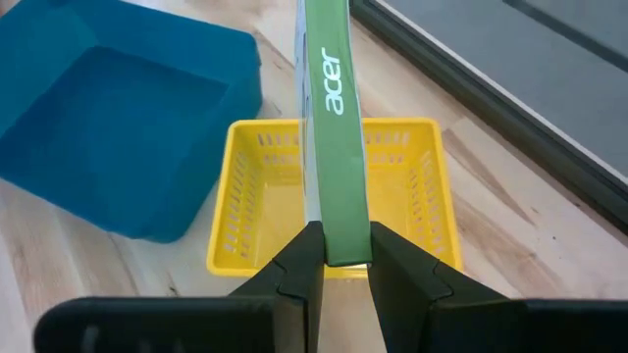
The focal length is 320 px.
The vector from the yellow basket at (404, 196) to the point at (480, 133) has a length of 0.098 meters.
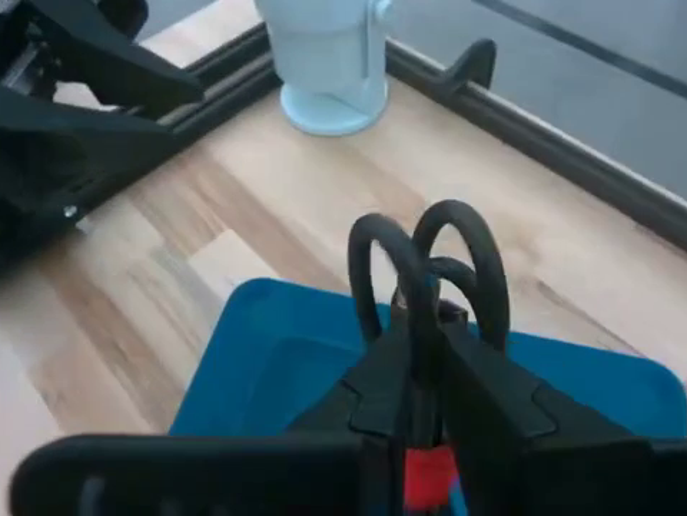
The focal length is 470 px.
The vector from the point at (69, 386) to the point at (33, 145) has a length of 0.205 meters.
